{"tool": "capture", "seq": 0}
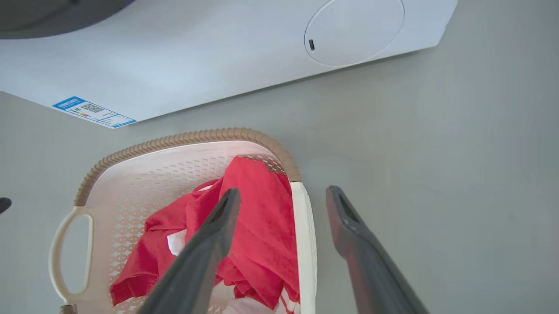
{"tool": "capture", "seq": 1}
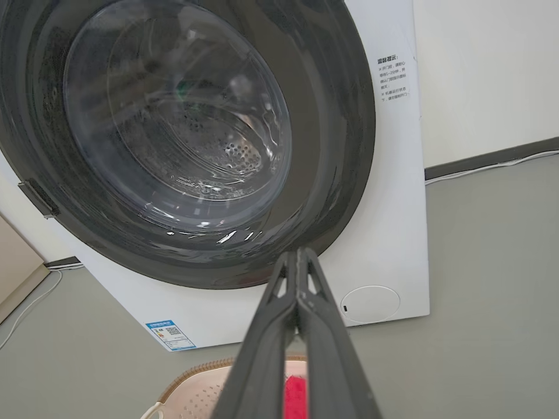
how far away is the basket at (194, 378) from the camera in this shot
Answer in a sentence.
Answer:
It's roughly 487 mm from the lens.
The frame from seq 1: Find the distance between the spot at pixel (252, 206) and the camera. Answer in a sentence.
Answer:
It's about 416 mm away.
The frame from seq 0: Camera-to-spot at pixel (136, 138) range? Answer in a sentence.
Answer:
The depth is 460 mm.
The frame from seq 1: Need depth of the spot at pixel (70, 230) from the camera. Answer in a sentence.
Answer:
I'd estimate 454 mm.
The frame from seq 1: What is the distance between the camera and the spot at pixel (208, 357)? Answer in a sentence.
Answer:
Its depth is about 638 mm.
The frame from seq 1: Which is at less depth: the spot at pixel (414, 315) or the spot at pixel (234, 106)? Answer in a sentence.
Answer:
The spot at pixel (234, 106) is nearer the lens.
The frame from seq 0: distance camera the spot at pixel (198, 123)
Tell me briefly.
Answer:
Roughly 416 mm from the viewpoint.
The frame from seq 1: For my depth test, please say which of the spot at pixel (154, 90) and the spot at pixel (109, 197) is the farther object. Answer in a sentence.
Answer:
The spot at pixel (109, 197) is the farther one.
